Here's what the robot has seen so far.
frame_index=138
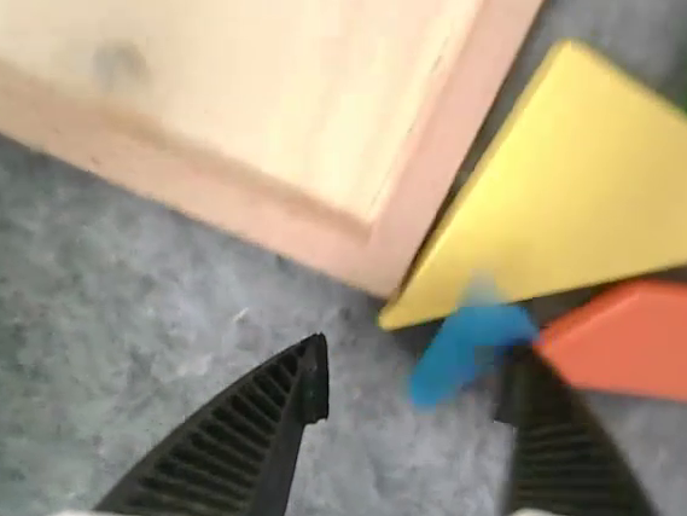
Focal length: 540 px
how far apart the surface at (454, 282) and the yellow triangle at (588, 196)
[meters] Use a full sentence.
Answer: A string stretched from the surface at (454, 282) to the yellow triangle at (588, 196) would measure 0.033 m.
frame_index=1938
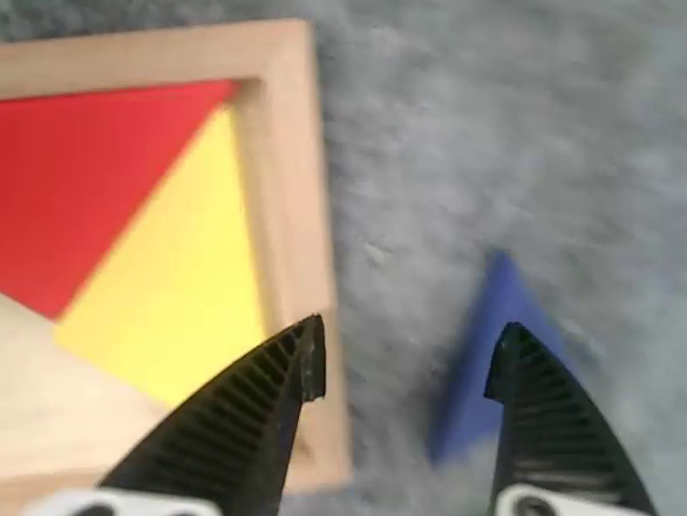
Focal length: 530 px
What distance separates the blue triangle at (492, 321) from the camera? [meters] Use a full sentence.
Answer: The blue triangle at (492, 321) is at a depth of 0.139 m.
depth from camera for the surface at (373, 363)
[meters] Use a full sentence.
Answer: The surface at (373, 363) is at a depth of 0.144 m.
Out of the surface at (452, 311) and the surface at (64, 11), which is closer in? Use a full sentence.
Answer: Of the surface at (452, 311) and the surface at (64, 11), the one in front from the camera's view is the surface at (64, 11).
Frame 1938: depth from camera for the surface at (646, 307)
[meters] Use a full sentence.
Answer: The surface at (646, 307) lies at roughly 0.141 m from the camera.
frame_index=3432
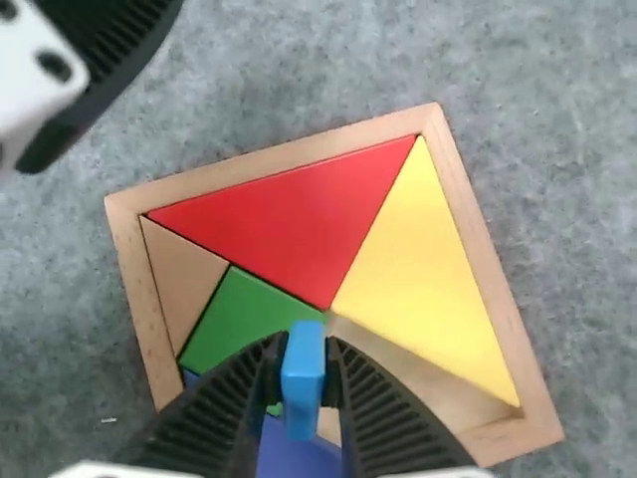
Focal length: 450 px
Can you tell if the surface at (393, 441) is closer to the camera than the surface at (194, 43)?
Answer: Yes.
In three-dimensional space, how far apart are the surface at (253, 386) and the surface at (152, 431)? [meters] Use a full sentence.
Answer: Between the surface at (253, 386) and the surface at (152, 431), the distance is 0.022 m.
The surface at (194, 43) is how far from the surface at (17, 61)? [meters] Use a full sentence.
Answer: The segment joining the surface at (17, 61) and the surface at (194, 43) has a length of 0.117 m.
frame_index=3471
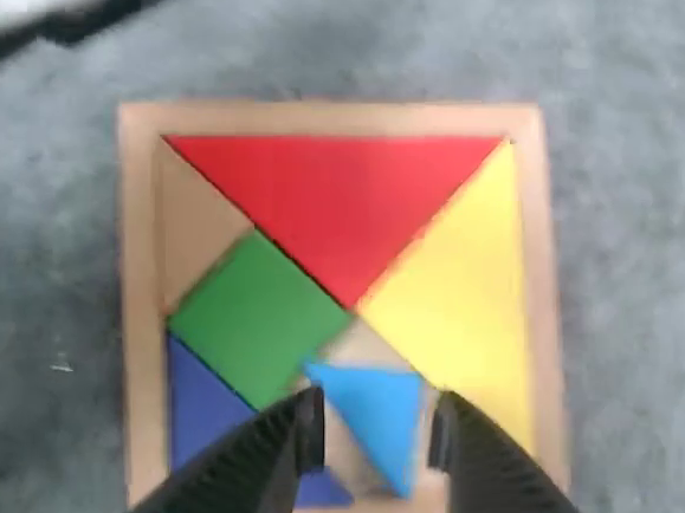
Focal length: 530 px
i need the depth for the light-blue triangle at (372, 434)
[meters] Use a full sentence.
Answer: Relative to the camera, the light-blue triangle at (372, 434) sits at a depth of 0.150 m.
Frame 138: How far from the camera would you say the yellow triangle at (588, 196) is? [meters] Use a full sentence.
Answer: Seen from the camera, the yellow triangle at (588, 196) lies at a depth of 0.112 m.
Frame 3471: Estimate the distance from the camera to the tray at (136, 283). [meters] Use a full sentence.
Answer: The camera is separated from the tray at (136, 283) by 0.138 m.
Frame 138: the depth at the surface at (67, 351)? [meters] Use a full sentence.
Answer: Seen from the camera, the surface at (67, 351) lies at a depth of 0.138 m.
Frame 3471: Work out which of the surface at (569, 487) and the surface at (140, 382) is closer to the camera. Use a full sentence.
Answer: Comparing the surface at (569, 487) and the surface at (140, 382), the smaller distance from the camera belongs to the surface at (140, 382).
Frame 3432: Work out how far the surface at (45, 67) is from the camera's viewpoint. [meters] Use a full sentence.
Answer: Seen from the camera, the surface at (45, 67) lies at a depth of 0.085 m.
